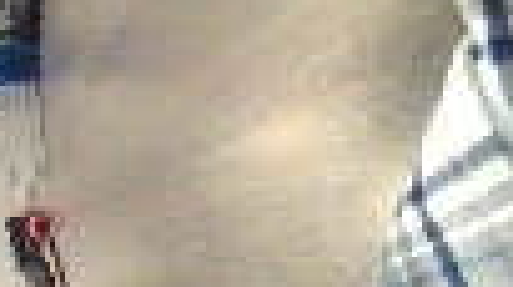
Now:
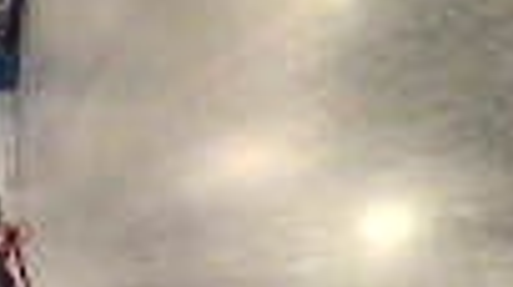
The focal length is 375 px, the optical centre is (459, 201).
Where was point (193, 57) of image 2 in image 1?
[215, 28]
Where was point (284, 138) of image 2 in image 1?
[319, 121]
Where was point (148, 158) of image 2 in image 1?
[173, 141]
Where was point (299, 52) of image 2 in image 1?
[335, 18]
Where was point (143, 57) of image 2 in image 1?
[163, 31]
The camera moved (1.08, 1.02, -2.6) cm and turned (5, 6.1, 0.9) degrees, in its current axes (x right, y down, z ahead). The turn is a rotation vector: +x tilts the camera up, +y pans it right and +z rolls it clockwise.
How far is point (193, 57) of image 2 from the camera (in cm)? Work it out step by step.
In image 1: (215, 28)
Lens distortion: too large to triangulate
Depth ≈ 16.6 cm
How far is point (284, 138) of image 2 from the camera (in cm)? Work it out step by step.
In image 1: (319, 121)
Lens distortion: too large to triangulate
Depth ≈ 15.0 cm
